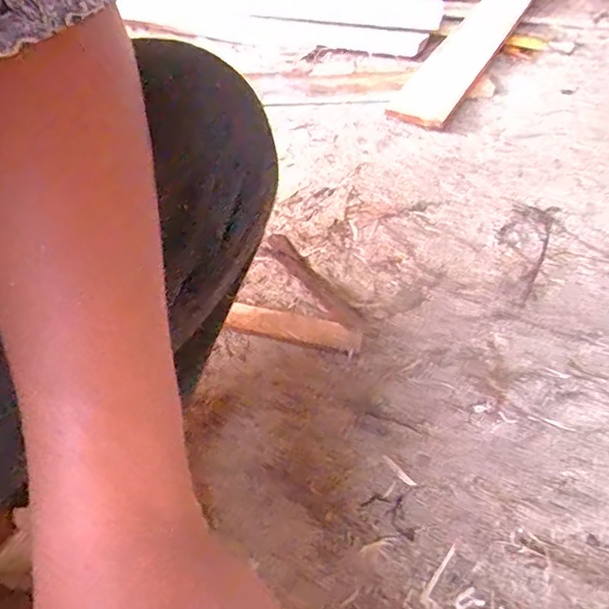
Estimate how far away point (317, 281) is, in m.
0.805
